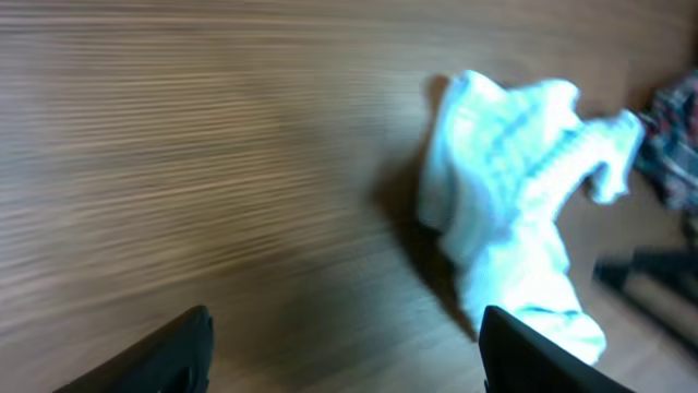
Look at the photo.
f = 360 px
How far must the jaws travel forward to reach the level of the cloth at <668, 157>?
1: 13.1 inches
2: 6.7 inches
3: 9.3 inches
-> 3
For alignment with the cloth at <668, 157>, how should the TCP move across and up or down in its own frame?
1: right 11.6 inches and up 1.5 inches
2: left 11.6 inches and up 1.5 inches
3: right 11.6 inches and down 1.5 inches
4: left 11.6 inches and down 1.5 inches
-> 3
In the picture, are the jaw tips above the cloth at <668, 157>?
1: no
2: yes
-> 1
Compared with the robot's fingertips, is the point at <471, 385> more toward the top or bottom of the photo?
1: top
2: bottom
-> 2
